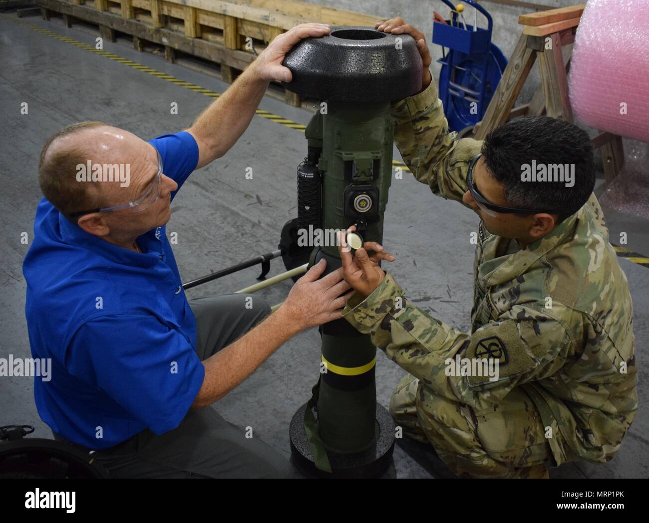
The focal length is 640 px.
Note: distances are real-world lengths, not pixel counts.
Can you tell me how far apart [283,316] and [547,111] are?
327 cm

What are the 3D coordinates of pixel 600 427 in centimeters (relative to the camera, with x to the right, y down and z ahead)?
(97, 59, 226)

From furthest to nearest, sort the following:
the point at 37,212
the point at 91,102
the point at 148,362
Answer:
the point at 91,102
the point at 37,212
the point at 148,362

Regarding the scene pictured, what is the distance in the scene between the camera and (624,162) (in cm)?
491

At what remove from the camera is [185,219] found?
4.53 metres

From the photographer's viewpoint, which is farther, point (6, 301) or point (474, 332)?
point (6, 301)

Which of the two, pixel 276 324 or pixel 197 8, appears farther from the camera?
pixel 197 8

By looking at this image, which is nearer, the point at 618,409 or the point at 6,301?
the point at 618,409

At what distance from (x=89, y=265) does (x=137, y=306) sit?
0.62 ft

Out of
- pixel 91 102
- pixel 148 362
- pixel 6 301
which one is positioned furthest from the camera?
pixel 91 102

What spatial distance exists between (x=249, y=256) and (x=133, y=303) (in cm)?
222

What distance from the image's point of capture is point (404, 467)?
2.66 m

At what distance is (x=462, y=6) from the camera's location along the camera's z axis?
5016 mm

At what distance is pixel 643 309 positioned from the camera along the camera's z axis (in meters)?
3.53

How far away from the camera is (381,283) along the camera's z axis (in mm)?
2021

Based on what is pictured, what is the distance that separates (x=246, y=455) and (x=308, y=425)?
0.40 meters

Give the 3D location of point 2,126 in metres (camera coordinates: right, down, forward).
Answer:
(-3.03, -1.27, 6.02)

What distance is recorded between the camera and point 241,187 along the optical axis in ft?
16.3

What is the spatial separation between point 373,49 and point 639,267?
289cm

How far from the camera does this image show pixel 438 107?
2340mm

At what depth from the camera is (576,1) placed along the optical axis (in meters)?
4.92

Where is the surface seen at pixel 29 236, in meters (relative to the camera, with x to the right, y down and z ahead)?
(-1.97, -0.17, 4.25)

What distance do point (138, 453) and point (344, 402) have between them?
2.42 feet
